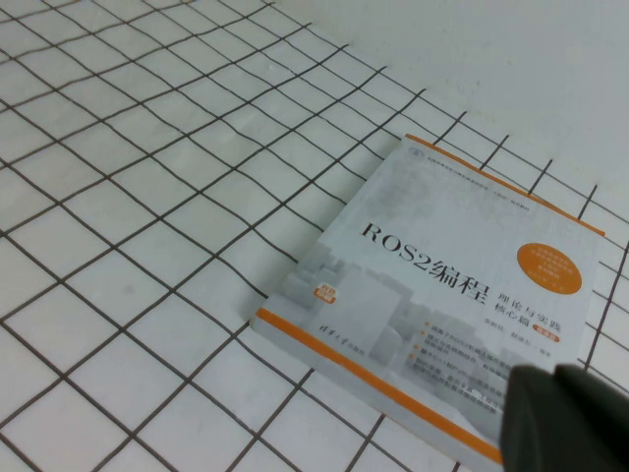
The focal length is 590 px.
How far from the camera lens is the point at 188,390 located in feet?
1.099

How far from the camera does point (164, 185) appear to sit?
43.1cm

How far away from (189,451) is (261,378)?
0.196 feet

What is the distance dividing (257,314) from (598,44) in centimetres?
38.8

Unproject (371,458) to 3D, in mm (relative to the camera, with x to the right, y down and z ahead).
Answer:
(33, 118, 337)

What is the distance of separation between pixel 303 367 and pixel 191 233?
12.2 centimetres

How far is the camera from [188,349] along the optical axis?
352mm

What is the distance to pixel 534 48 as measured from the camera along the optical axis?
21.75 inches

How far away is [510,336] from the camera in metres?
0.406

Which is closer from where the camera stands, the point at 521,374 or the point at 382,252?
the point at 521,374

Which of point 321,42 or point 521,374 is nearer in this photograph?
point 521,374

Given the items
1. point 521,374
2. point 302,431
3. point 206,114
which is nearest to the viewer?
point 521,374

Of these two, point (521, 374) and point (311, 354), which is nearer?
point (521, 374)

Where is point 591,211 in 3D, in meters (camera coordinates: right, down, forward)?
(0.259, -0.034, 0.560)

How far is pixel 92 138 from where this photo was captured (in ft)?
1.450

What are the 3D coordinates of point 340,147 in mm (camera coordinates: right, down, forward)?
(24, -89, 521)

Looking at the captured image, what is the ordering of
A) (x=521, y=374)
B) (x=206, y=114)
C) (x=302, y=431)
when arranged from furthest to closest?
(x=206, y=114)
(x=302, y=431)
(x=521, y=374)

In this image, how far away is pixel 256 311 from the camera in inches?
15.06

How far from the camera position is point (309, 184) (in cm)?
47.6

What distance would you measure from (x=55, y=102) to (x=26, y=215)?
11.6 cm

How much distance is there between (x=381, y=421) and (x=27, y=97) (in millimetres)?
347

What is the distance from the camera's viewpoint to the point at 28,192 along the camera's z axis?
1.294 feet

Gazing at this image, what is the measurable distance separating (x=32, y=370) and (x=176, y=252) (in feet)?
0.375
